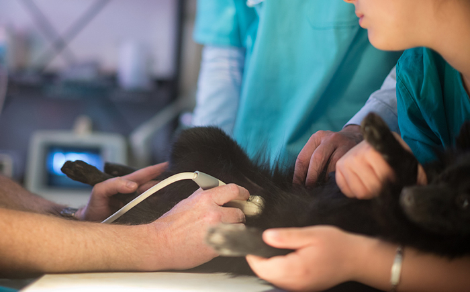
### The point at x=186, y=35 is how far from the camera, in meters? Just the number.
1.80

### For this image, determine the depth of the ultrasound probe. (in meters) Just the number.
0.43

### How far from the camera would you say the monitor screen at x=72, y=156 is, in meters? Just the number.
1.44

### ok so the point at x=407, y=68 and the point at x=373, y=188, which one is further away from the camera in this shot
point at x=407, y=68

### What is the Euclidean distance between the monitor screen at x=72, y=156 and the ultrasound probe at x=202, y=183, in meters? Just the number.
1.13

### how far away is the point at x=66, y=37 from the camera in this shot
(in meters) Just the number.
1.74

